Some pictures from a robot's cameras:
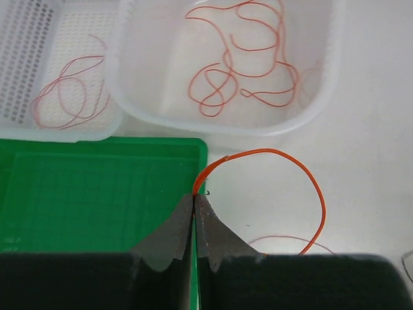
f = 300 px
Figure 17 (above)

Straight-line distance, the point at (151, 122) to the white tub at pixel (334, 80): 215 millimeters.
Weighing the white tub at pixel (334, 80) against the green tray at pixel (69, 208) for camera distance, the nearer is the white tub.
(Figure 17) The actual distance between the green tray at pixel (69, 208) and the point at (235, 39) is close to 414 millimeters.
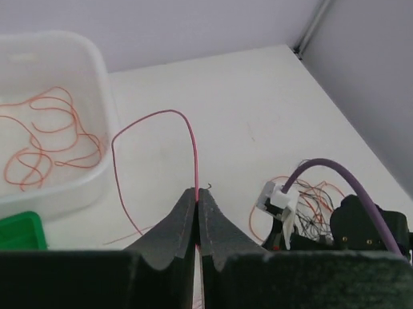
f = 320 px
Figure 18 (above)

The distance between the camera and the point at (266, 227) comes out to 636 millimeters.
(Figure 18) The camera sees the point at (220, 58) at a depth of 902 millimeters.
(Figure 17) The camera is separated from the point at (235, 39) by 539 millimeters.
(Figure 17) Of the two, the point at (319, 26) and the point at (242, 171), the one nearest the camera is the point at (319, 26).
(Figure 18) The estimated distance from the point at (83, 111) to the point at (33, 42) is 163 millimeters.
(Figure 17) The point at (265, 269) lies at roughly 33 millimeters from the camera.
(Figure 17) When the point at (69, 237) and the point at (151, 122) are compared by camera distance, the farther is the point at (69, 237).
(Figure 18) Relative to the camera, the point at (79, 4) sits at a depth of 604 millimeters.
